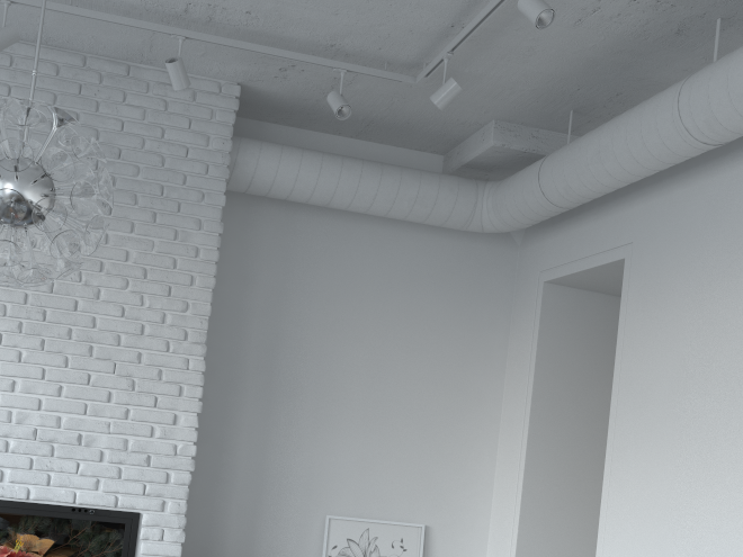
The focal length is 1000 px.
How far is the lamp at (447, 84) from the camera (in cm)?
456.3
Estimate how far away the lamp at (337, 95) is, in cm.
487.9
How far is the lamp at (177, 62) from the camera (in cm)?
469.9
